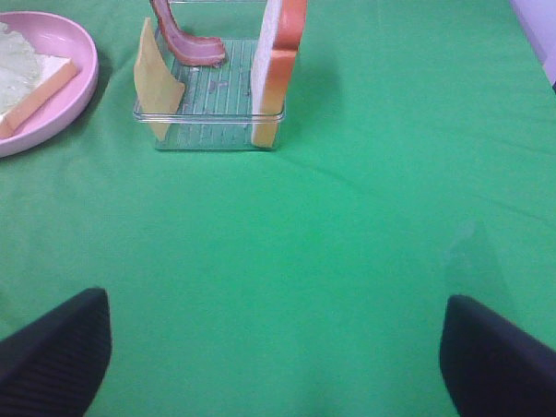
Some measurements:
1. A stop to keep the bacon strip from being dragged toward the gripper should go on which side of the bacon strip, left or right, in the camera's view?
right
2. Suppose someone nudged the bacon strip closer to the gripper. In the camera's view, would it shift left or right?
right
